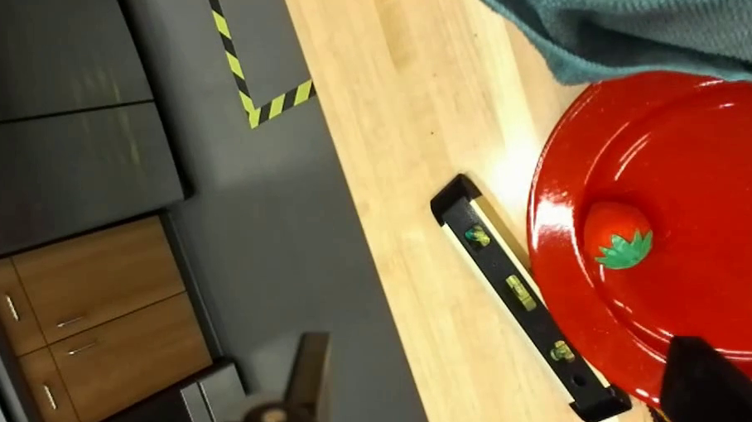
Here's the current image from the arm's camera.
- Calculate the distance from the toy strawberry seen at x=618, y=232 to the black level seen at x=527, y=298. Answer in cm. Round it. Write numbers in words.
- Ten centimetres.
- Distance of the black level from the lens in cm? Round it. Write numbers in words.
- Forty-eight centimetres.
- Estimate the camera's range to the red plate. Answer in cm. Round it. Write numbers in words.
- Thirty-eight centimetres.
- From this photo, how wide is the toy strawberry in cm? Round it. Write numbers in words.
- Four centimetres.
